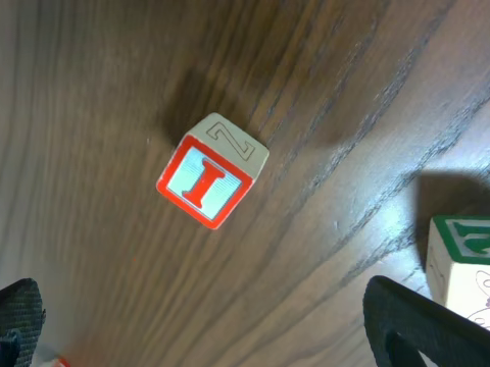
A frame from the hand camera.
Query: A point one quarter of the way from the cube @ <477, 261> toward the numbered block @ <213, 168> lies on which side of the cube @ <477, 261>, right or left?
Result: left
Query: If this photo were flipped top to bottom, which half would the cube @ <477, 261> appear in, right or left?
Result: right
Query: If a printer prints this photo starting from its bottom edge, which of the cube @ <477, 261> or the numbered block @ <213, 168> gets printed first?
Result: the cube
